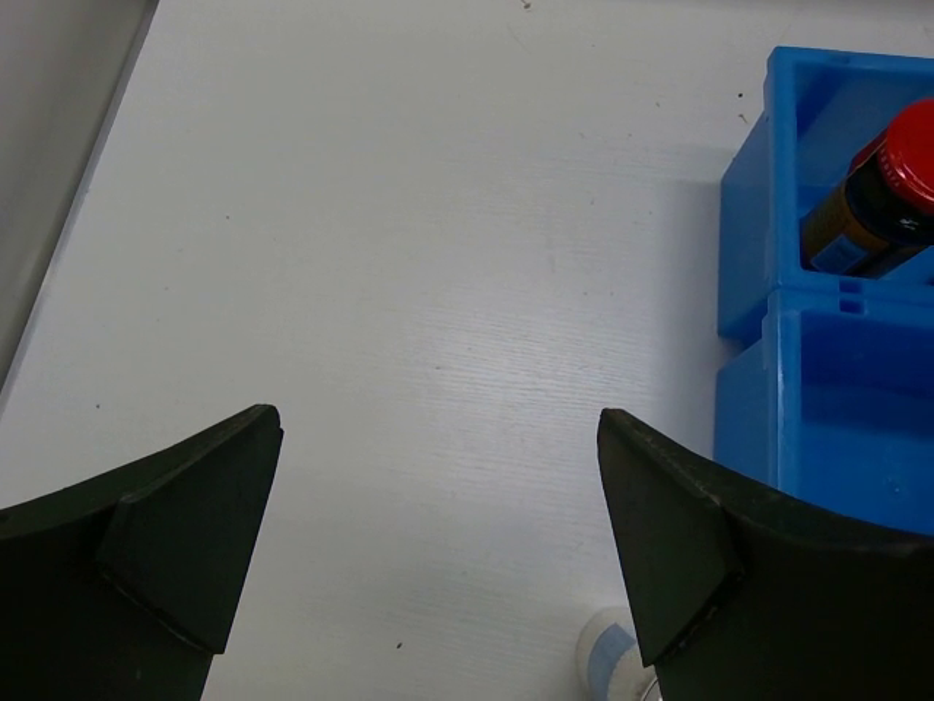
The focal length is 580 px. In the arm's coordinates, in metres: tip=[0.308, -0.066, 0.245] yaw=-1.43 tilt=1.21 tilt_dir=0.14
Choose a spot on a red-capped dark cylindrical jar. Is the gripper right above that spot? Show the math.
Red-capped dark cylindrical jar: pixel (873, 222)
Where the gripper would land: (452, 496)
Error right in the picture: about 0.224 m
Error up in the picture: about 0.131 m
Picture right, in the arm's axes = (cos(yaw), sin(yaw)) = (cos(-1.43), sin(-1.43)) = (0.140, -0.990)
Picture up, in the arm's axes = (-sin(yaw), cos(yaw)) = (0.990, 0.140)
Move = error right * picture right + error up * picture up = 0.224 * (0.140, -0.990) + 0.131 * (0.990, 0.140) = (0.161, -0.203) m
Target = tip + move = (0.308, -0.066) + (0.161, -0.203) = (0.469, -0.269) m
Distance to move = sqrt(0.161^2 + (-0.203)^2) = 0.259 m
Lined up (within 0.02 m)? 0.259 >= 0.02, so no
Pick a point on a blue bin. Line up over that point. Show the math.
Blue bin: pixel (832, 101)
Where the gripper would land: (452, 496)
Error right in the picture: about 0.231 m
Error up in the picture: about 0.225 m
Picture right, in the arm's axes = (cos(yaw), sin(yaw)) = (cos(-1.43), sin(-1.43)) = (0.140, -0.990)
Picture up, in the arm's axes = (-sin(yaw), cos(yaw)) = (0.990, 0.140)
Move = error right * picture right + error up * picture up = 0.231 * (0.140, -0.990) + 0.225 * (0.990, 0.140) = (0.255, -0.197) m
Target = tip + move = (0.308, -0.066) + (0.255, -0.197) = (0.563, -0.263) m
Distance to move = sqrt(0.255^2 + (-0.197)^2) = 0.322 m
Lined up before moving (within 0.02 m)? 0.322 >= 0.02, so no
